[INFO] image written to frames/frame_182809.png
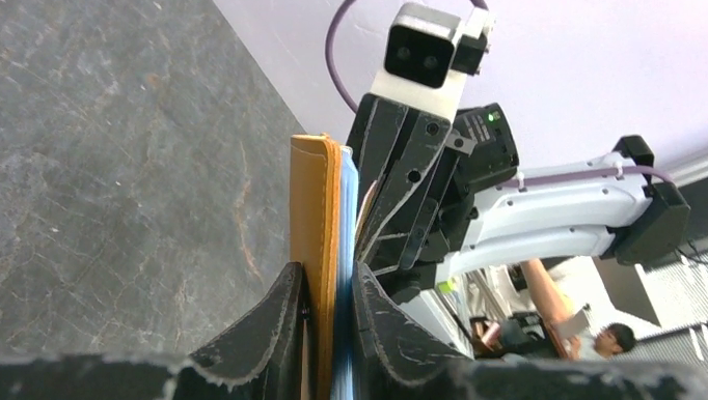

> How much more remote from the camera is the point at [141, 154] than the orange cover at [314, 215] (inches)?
10.7in
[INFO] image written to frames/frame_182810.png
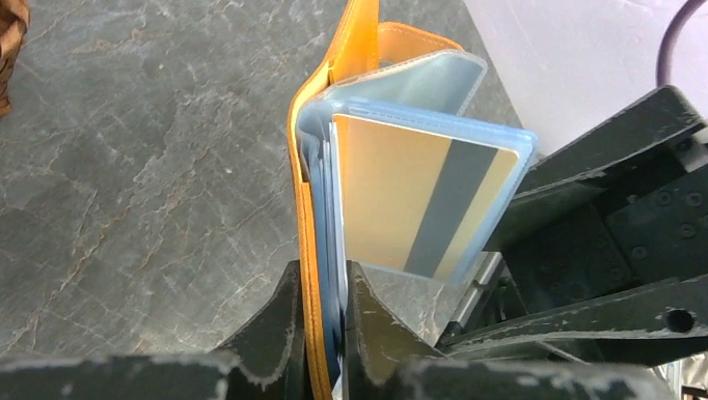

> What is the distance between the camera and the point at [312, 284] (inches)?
3.9in
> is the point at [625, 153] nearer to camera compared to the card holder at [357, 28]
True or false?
False
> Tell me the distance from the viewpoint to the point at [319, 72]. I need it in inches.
5.0in
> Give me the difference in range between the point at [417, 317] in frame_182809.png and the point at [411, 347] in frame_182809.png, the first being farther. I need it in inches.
29.1in
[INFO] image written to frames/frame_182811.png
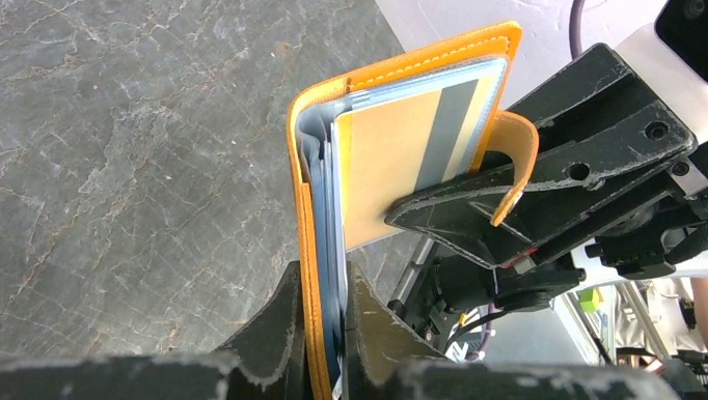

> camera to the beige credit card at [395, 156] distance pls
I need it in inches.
6.1in
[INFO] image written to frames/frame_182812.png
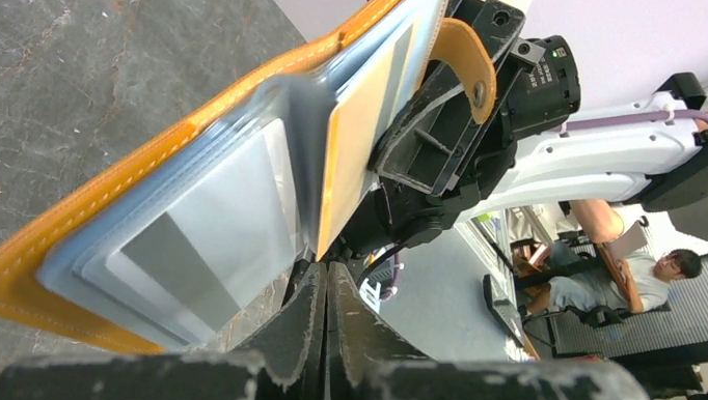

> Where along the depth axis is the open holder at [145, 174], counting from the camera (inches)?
3.6in
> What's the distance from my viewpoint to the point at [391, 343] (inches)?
3.2in
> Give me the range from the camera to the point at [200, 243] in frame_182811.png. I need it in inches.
12.5in
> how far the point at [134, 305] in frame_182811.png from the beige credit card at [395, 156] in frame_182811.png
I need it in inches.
8.0in
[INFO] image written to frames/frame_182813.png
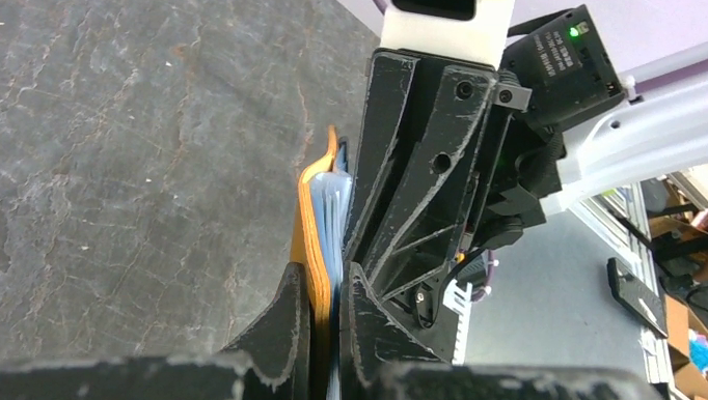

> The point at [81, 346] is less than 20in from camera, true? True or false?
True
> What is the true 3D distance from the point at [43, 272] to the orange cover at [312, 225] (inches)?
9.7in
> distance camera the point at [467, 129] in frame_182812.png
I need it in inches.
9.2in
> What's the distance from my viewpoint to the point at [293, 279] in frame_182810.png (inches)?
4.7in
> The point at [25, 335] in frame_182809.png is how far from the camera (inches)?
9.5in
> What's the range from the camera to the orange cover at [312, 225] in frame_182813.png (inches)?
4.8in
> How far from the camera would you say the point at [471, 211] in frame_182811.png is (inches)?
7.9in
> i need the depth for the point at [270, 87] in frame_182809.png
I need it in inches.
27.1in
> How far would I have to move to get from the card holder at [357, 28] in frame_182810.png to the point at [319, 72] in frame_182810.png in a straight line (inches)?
1.0in
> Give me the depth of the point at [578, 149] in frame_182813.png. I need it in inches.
13.3in
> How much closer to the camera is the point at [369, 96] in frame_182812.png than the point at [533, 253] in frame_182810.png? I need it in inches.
3.1in
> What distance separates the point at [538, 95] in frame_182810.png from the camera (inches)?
25.8in
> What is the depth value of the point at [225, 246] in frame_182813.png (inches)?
14.3in
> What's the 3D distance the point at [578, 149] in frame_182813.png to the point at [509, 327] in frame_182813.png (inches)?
10.8in
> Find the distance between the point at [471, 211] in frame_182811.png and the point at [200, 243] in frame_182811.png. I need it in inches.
7.9in
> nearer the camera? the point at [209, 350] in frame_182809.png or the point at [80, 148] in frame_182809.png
The point at [209, 350] in frame_182809.png
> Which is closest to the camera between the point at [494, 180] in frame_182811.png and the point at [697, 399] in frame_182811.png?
The point at [494, 180] in frame_182811.png
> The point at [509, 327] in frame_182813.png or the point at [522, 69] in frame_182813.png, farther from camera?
The point at [509, 327] in frame_182813.png
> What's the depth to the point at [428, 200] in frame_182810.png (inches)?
5.6in
